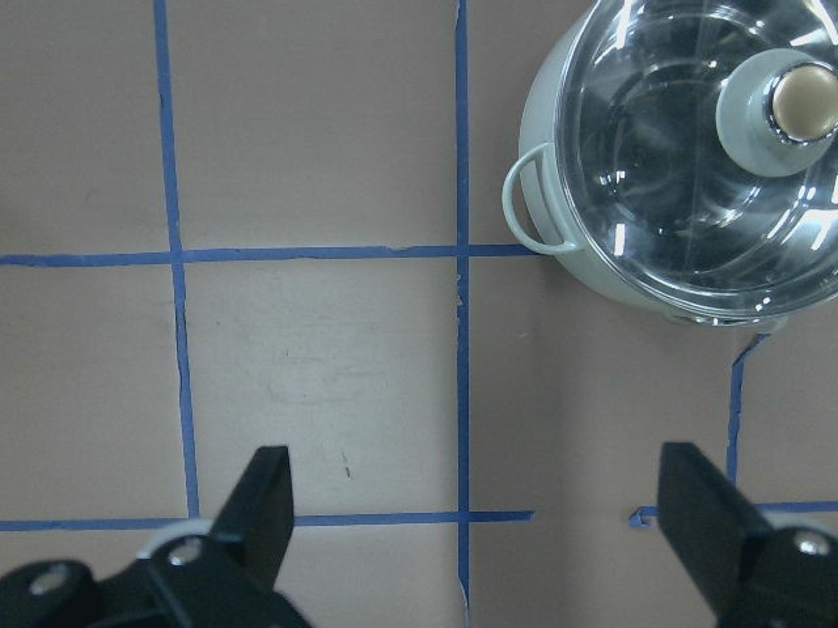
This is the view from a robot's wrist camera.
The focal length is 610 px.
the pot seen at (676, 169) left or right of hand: right
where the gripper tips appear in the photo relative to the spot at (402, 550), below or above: above
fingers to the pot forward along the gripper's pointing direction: 322 millimeters
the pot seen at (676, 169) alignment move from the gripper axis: right: 164 millimeters, up: 81 millimeters
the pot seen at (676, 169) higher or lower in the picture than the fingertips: higher
